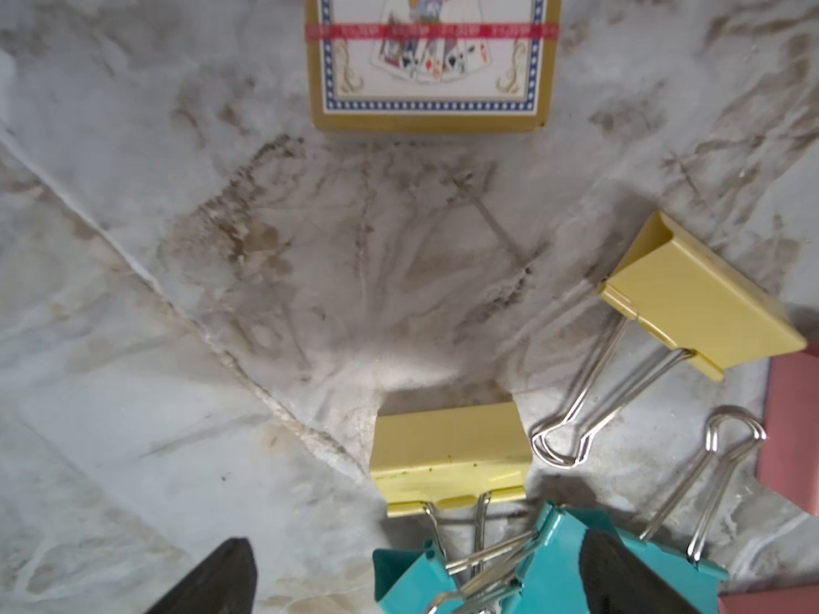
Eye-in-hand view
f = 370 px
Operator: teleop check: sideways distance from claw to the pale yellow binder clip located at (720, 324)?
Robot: right by 88 millimeters
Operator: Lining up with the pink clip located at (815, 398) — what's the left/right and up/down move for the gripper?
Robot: right by 124 millimeters, up by 22 millimeters
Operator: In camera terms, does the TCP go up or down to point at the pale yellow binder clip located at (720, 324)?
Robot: up
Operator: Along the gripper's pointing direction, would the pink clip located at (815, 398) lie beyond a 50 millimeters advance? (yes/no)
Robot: no
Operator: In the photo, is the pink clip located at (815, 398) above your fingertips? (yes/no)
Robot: yes
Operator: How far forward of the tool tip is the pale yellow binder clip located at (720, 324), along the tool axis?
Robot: ~37 millimeters
